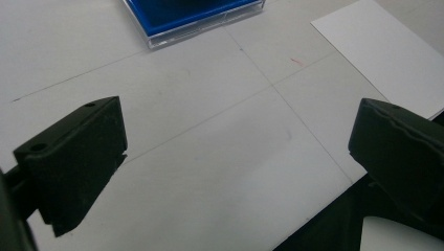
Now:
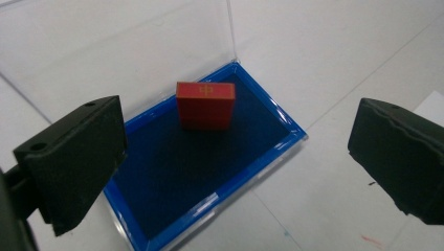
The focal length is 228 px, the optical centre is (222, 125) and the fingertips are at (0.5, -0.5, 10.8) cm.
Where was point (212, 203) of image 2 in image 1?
[195, 17]
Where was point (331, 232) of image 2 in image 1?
[271, 53]
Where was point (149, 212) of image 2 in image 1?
[154, 15]
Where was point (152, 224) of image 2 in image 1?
[155, 20]
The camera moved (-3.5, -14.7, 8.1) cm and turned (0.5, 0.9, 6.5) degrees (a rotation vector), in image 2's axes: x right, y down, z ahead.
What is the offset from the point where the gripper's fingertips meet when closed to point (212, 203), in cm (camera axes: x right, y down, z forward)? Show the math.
Match in image 1: (195, 17)
Lens distortion: small
Without the rotation = (195, 17) rotated by (-0.5, -0.9, -6.5) degrees = (180, 23)
Parallax in y = 23 - 203 = -180 px
Pixels from centre = 23 - 125 = -102 px
Depth = (focal length * move down - pixels from centre * move ahead) / parallax = (228 * (-14.7) - (-102) * 8.1) / (-180) = (-3351.6 - (-826.2)) / (-180) = -2525.4 / (-180) = 14.0 cm
Right of the camera = (x - centre x) * depth / focal length = (212 - 222) * 14.0 / 228 = -0.6 cm
Down from the camera = (y - centre y) * depth / focal length = (203 - 125) * 14.0 / 228 = 4.8 cm
From the fingertips = (right, down, depth) - fingertips = (-0.6, 4.8, 14.0) - (0.5, -0.5, 10.8) = (-1.1, 5.3, 3.2) cm
Between the fingers? no
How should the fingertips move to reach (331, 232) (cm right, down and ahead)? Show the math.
Match in image 1: (271, 53)
Lens distortion: small
Without the rotation = (271, 53) rotated by (-0.5, -0.9, -6.5) degrees = (259, 51)
Parallax in y = 51 - 232 = -181 px
Pixels from centre = 51 - 125 = -74 px
Depth = (focal length * move down - pixels from centre * move ahead) / parallax = (228 * (-14.7) - (-74) * 8.1) / (-181) = (-3351.6 - (-599.4)) / (-181) = -2752.2 / (-181) = 15.2 cm
Right of the camera = (x - centre x) * depth / focal length = (331 - 222) * 15.2 / 228 = 7.3 cm
Down from the camera = (y - centre y) * depth / focal length = (232 - 125) * 15.2 / 228 = 7.1 cm
From the fingertips = (right, down, depth) - fingertips = (7.3, 7.1, 15.2) - (0.5, -0.5, 10.8) = (6.8, 7.6, 4.4) cm
Between the fingers? no
